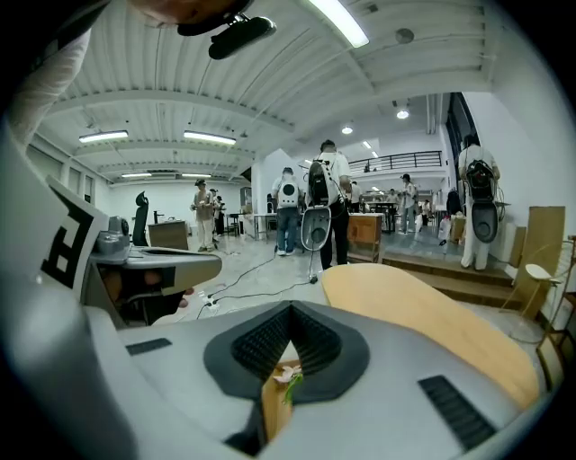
- closest between point column 316, row 279 and point column 349, row 296: point column 349, row 296
- extra camera distance point column 252, row 277 compared to point column 279, row 296 (m): 0.39
- depth at point column 268, row 287 (m): 1.40
